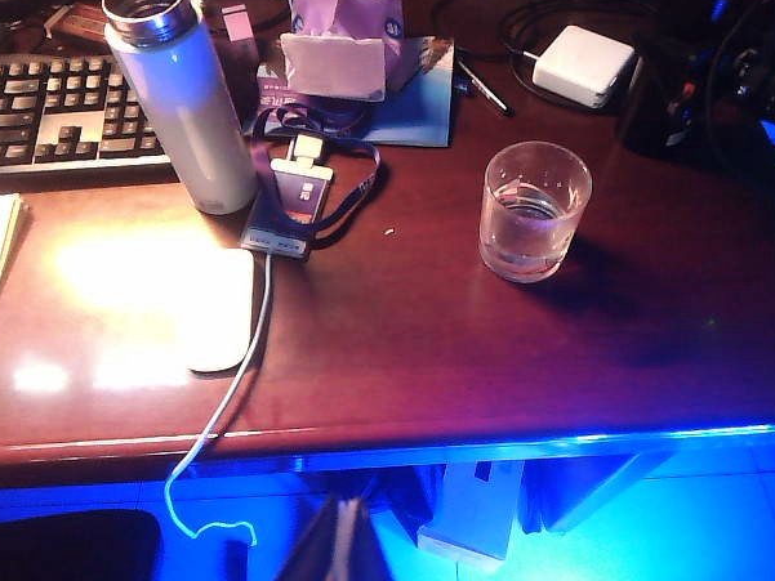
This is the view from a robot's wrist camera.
Would you say the white slim bottle located at [178, 103] is less than 99 centimetres from the gripper's fingertips? Return a boolean.
true
How far must the end effector move forward until its tips are level with the white mouse located at [219, 309], in centimeters? A rough figure will do. Say it as you would aloud.
thirty-four centimetres
With respect to the gripper, is the white mouse located at [219, 309] located on the left or on the right?
left
